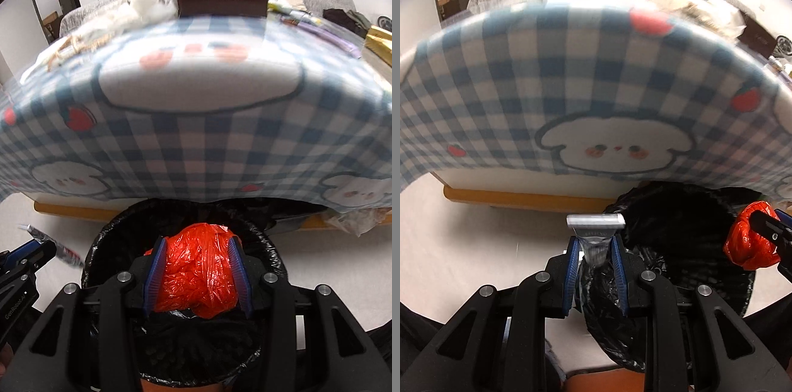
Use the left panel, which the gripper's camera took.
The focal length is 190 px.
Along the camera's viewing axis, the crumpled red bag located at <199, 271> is four inches out.
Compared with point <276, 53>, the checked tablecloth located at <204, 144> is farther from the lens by two inches.
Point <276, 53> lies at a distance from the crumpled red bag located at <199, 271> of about five inches.
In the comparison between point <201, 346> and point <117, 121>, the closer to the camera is point <117, 121>.
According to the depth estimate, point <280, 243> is eighteen inches from the camera.
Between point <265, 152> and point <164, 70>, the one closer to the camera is point <164, 70>.
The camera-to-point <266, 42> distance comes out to three inches.
